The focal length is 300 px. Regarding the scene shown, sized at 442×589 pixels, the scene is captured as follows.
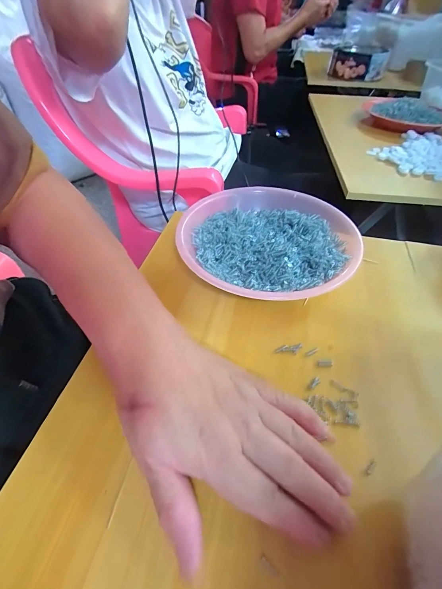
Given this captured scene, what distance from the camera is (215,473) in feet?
0.52

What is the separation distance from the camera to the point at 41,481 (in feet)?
0.61

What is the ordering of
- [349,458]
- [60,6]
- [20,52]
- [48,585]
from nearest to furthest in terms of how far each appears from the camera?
[48,585], [349,458], [60,6], [20,52]

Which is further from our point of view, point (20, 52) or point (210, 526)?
point (20, 52)

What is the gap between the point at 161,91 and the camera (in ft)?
1.92

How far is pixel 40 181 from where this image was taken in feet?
0.82

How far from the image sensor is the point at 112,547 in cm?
16.6

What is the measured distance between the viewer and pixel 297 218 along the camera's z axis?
34.8cm

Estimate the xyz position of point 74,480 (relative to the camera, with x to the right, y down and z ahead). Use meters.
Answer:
(-0.093, 0.118, 0.187)

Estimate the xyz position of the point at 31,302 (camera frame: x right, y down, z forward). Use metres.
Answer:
(-0.213, 0.009, 0.332)

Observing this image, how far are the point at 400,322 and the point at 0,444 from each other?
348 millimetres

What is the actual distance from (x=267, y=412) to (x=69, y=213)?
0.703 ft

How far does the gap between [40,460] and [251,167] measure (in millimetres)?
678

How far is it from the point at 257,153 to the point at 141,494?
1.00 meters

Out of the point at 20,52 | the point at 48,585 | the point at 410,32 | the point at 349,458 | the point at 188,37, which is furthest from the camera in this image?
the point at 410,32

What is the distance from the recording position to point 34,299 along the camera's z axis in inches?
13.34

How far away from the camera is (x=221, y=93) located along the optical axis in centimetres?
131.1

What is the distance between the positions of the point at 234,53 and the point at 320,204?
1.35 metres

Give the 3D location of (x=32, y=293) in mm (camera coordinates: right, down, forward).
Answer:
(-220, -2, 344)

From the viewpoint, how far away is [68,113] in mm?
634

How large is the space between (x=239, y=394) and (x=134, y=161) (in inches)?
24.71

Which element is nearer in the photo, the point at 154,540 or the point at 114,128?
the point at 154,540

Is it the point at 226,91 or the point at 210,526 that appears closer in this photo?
the point at 210,526
